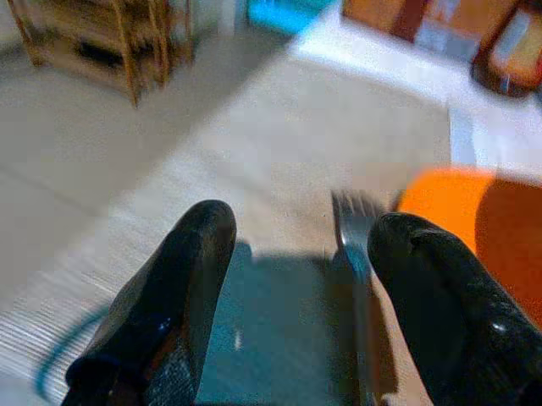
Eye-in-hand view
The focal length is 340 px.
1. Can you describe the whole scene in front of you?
Your two dark gripper fingers reach over a pale surface, with a fork standing out between them and a rounded object beside it at the right. A flat, dark teal shape lies between the fingers, and a bottle or jar is partly visible in the top right corner. In the blurry background there is a wooden rack or shelf on a light floor.
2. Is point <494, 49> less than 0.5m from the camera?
yes
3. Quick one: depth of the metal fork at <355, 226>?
0.19m
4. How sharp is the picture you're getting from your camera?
It is quite blurry, especially in the background.
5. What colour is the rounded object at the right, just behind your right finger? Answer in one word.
Orange
